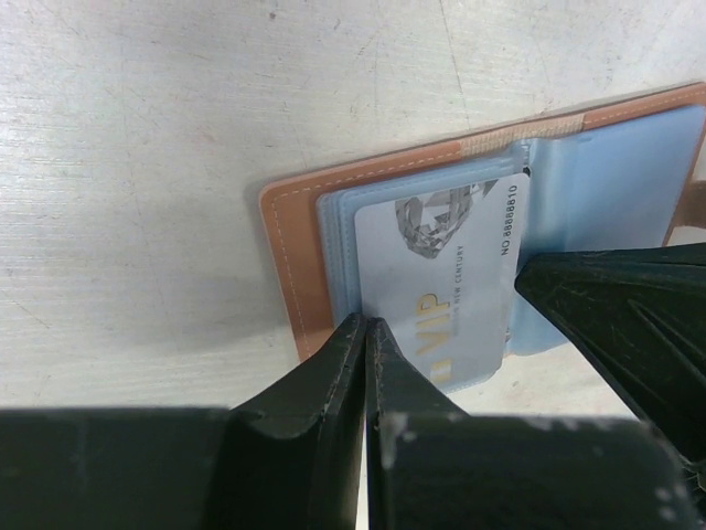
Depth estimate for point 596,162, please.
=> about 15.4 cm
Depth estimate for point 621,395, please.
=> about 14.9 cm
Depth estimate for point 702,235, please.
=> about 20.5 cm
